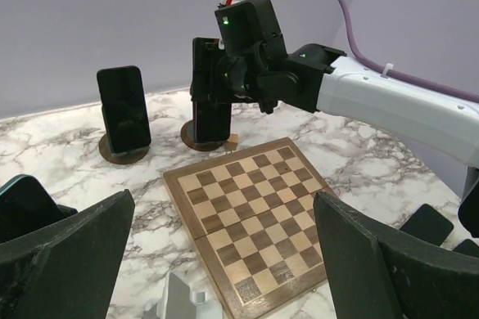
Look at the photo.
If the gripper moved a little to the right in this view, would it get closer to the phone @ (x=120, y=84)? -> No
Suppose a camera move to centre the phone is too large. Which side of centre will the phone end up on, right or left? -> Right
